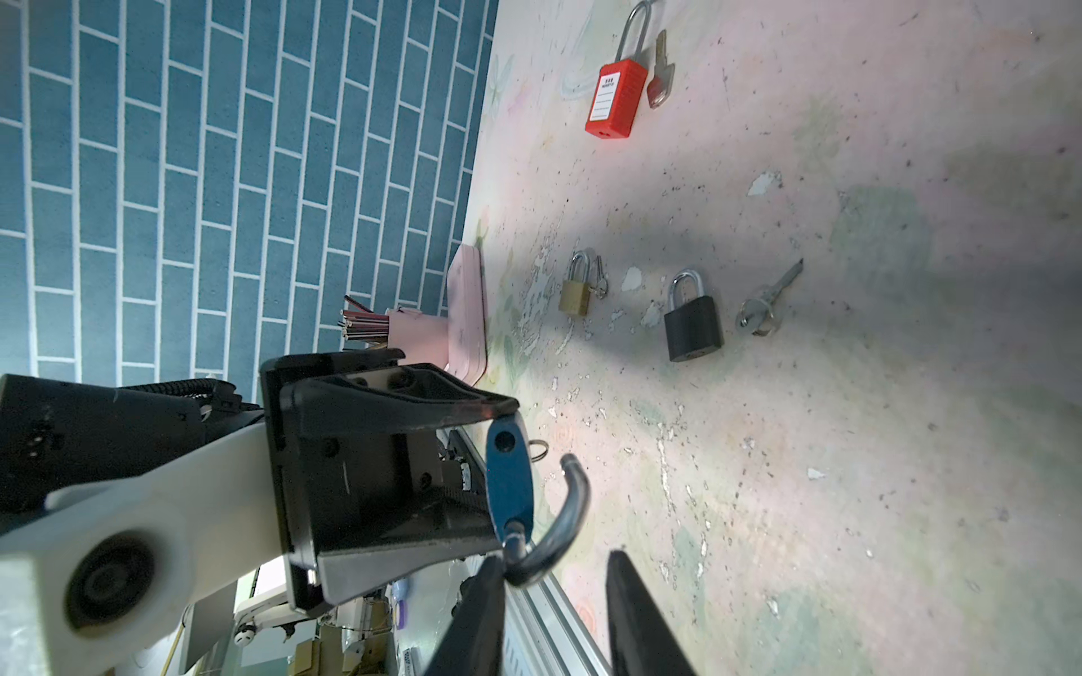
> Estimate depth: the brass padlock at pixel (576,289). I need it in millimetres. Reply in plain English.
That's 330 mm.
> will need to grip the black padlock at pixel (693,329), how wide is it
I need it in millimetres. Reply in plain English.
About 30 mm, judging by the image.
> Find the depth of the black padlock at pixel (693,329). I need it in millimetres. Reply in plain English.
Estimated at 217 mm.
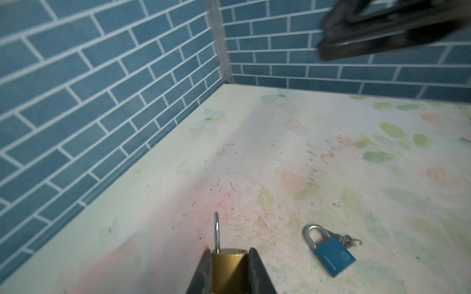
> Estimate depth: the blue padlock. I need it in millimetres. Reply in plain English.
That's 224 mm.
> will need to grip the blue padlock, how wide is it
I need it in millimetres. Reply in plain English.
About 38 mm, judging by the image.
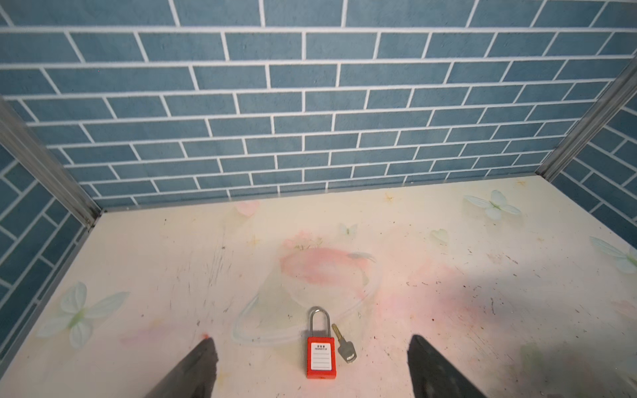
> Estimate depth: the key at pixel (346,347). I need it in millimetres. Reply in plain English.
That's 330 mm.
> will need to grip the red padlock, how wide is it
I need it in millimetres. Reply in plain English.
About 38 mm, judging by the image.
